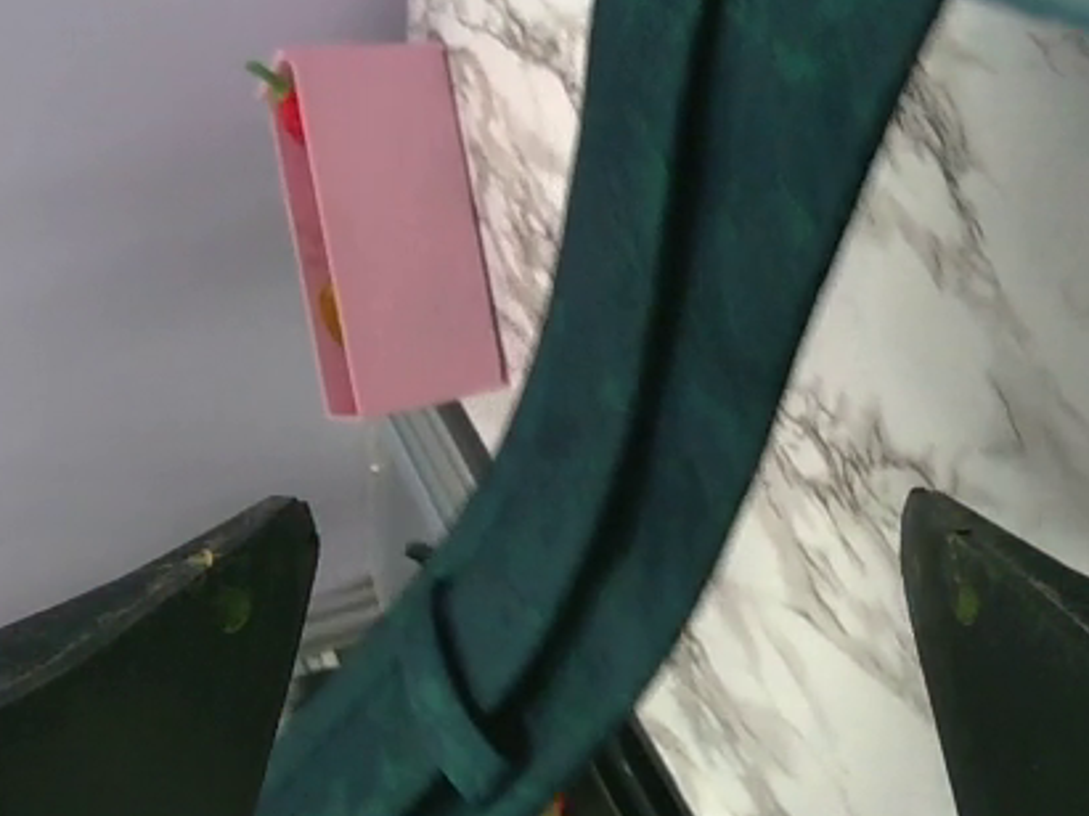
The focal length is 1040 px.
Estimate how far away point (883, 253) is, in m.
0.257
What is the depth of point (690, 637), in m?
0.388
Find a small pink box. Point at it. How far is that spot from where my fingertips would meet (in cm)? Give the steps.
Where the fingertips would meet: pixel (603, 511), depth ≈ 14.9 cm
Small pink box: pixel (377, 170), depth ≈ 46.9 cm
Ahead = object depth - fingertip depth = 46.9 - 14.9 = 32.0 cm
Right of the fingertips ≈ -11.5 cm
Down from the fingertips ≈ -11.1 cm
Straight-line distance = √(ahead² + right² + down²) = √(32.0² + (-11.5)² + (-11.1)²) = 35.8 cm
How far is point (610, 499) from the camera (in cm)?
17.5
